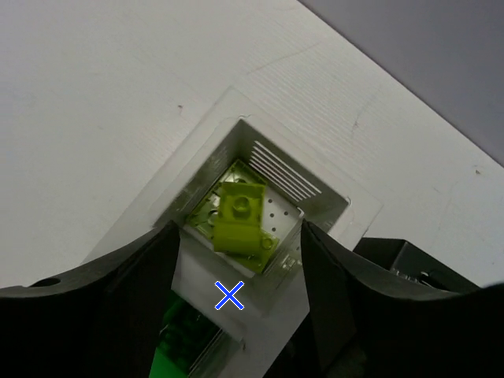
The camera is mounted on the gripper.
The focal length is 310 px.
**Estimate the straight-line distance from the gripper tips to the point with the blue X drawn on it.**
0.036 m

